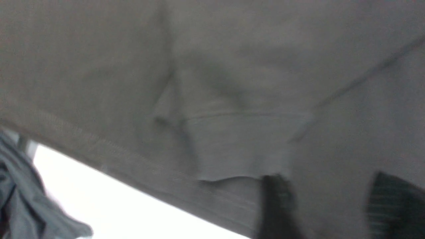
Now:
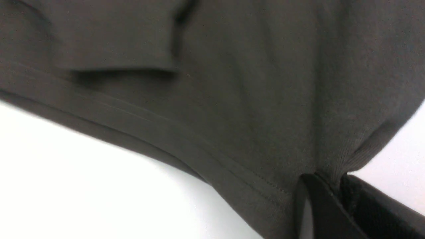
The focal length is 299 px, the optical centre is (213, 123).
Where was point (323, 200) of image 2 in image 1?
on the gripper
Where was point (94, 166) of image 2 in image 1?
out of view
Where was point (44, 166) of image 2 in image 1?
out of view
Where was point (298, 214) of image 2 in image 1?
on the gripper
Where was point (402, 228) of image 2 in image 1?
on the gripper
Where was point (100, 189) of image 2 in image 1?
out of view
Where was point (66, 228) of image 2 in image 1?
out of view
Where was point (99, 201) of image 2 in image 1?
out of view
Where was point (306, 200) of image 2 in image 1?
on the gripper
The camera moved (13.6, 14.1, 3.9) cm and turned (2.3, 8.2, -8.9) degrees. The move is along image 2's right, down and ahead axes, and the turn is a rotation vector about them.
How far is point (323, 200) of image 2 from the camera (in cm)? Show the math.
Match in image 1: it moves with the camera, so can't triangulate
Depth by eye ≈ 9.6 cm
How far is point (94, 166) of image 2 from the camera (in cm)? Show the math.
Match in image 1: out of view, so can't triangulate
Depth by eye ≈ 22.9 cm
